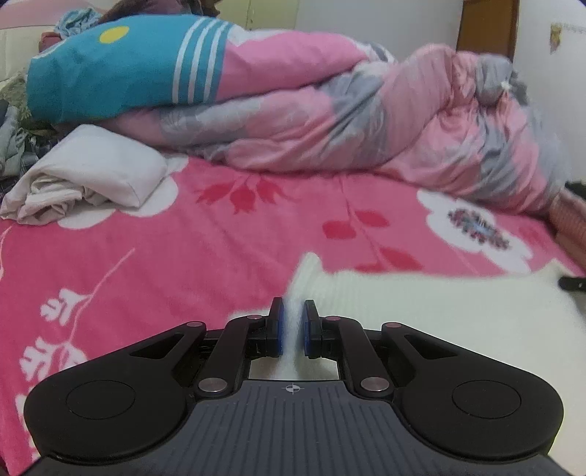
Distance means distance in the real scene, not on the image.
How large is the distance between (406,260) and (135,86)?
467mm

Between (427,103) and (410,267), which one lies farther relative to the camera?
(427,103)

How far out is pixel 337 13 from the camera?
176.4cm

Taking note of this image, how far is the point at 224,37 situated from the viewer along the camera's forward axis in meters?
0.371

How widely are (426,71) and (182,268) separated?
57.3cm

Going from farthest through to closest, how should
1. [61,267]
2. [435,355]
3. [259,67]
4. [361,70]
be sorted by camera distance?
[361,70]
[259,67]
[61,267]
[435,355]

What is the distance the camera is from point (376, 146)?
0.449 metres

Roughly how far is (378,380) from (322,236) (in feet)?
0.815

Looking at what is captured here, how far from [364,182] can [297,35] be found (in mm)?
336

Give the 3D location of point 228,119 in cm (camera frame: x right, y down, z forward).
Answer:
(-10.3, -19.2, 39.7)

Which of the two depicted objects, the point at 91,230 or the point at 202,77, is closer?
the point at 91,230

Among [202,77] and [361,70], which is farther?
[361,70]

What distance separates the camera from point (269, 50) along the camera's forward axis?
1.299ft

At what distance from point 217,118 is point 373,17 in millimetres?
2457

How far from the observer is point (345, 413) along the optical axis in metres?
0.051

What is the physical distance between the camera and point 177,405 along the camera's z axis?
0.050 metres

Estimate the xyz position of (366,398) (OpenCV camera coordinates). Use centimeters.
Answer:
(1.8, 3.8, 5.7)

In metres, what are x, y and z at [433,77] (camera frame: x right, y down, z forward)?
(0.302, -0.352, 0.458)

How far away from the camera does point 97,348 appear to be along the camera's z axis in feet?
0.442

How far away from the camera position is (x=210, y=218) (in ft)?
0.983

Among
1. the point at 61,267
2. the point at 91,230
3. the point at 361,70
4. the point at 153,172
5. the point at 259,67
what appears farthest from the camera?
the point at 361,70

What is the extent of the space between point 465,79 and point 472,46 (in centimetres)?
219.0

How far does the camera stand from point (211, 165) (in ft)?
1.371
